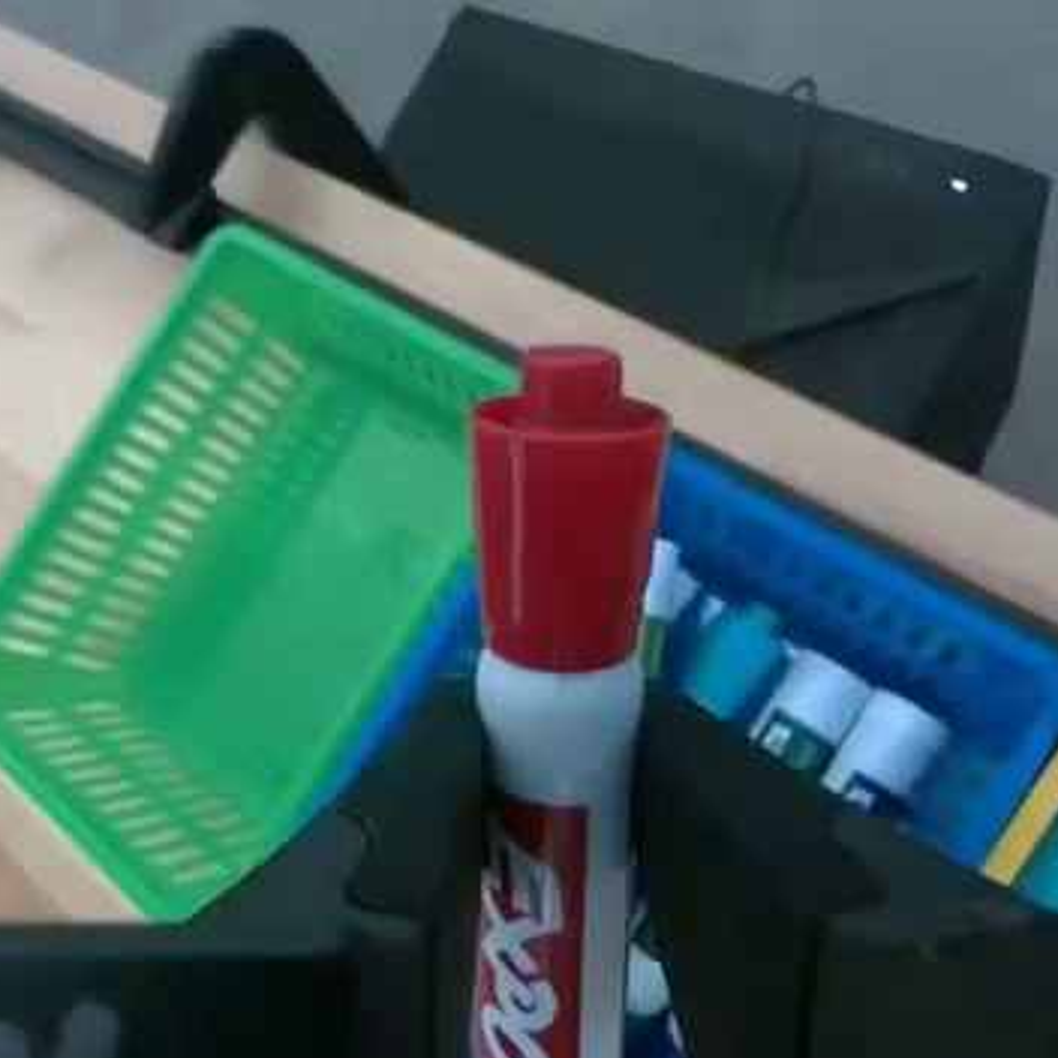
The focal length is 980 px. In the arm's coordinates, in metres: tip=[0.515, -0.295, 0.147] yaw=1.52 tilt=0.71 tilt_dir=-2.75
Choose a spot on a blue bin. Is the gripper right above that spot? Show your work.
Blue bin: pixel (849, 707)
Spot straight below the gripper: (555, 713)
Error right in the picture ≈ 0.033 m
Error up in the picture ≈ 0.013 m
Picture right, in the arm's axes = (cos(yaw), sin(yaw)) = (cos(1.52), sin(1.52)) = (0.051, 0.999)
Picture up, in the arm's axes = (-sin(yaw), cos(yaw)) = (-0.999, 0.051)
Move = error right × picture right + error up × picture up = 0.033 × (0.051, 0.999) + 0.013 × (-0.999, 0.051) = (-0.011, 0.034) m
New position = tip + move = (0.515, -0.295) + (-0.011, 0.034) = (0.504, -0.261) m
Length of the move = √((-0.011)² + 0.034²) = 0.036 m
Lined up (within 0.02 m)? 0.036 ≥ 0.02, so no
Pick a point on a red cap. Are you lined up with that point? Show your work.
Red cap: pixel (569, 524)
Spot straight below the gripper: (555, 713)
Error right in the picture ≈ 0.009 m
Error up in the picture ≈ 0.012 m
Picture right, in the arm's axes = (cos(yaw), sin(yaw)) = (cos(1.52), sin(1.52)) = (0.051, 0.999)
Picture up, in the arm's axes = (-sin(yaw), cos(yaw)) = (-0.999, 0.051)
Move = error right × picture right + error up × picture up = 0.009 × (0.051, 0.999) + 0.012 × (-0.999, 0.051) = (-0.012, 0.010) m
New position = tip + move = (0.515, -0.295) + (-0.012, 0.010) = (0.503, -0.285) m
Length of the move = √((-0.012)² + 0.010²) = 0.016 m
Lined up (within 0.02 m)? 0.016 < 0.02, so yes
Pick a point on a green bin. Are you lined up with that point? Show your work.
Green bin: pixel (202, 572)
Spot straight below the gripper: (555, 713)
Error right in the picture ≈ -0.149 m
Error up in the picture ≈ 0.060 m
Picture right, in the arm's axes = (cos(yaw), sin(yaw)) = (cos(1.52), sin(1.52)) = (0.051, 0.999)
Picture up, in the arm's axes = (-sin(yaw), cos(yaw)) = (-0.999, 0.051)
Move = error right × picture right + error up × picture up = -0.149 × (0.051, 0.999) + 0.060 × (-0.999, 0.051) = (-0.068, -0.146) m
New position = tip + move = (0.515, -0.295) + (-0.068, -0.146) = (0.447, -0.441) m
Length of the move = √((-0.068)² + (-0.146)²) = 0.161 m
Lined up (within 0.02 m)? 0.161 ≥ 0.02, so no
